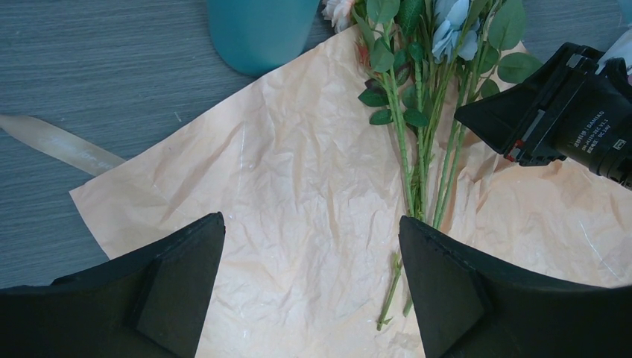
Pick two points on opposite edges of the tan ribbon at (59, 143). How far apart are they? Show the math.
Actual span ≈ 2.5 cm
Endpoints: (53, 156), (65, 131)
Apparent span = √((65 − 53)² + (156 − 131)²) = 28 px
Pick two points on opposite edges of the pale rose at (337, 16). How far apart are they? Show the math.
Actual span ≈ 2.7 cm
Endpoints: (324, 16), (350, 16)
Apparent span = 350 − 324 = 26 px
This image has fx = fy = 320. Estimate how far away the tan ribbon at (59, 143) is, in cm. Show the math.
Distance from the camera = focal length × actual span ÷ apparent span = 320 × 2.5 ÷ 28 = 28.6 cm
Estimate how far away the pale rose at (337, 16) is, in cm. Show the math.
Distance from the camera = focal length × actual span ÷ apparent span = 320 × 2.7 ÷ 26 = 33.2 cm
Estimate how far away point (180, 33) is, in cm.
32.2
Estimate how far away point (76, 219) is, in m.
0.298
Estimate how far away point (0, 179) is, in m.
0.285
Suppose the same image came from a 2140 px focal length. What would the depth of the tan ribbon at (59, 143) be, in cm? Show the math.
Distance from the camera = focal length × actual span ÷ apparent span = 2140 × 2.5 ÷ 28 = 191.1 cm
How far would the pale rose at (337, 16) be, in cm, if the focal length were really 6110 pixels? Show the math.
Distance from the camera = focal length × actual span ÷ apparent span = 6110 × 2.7 ÷ 26 = 634.5 cm
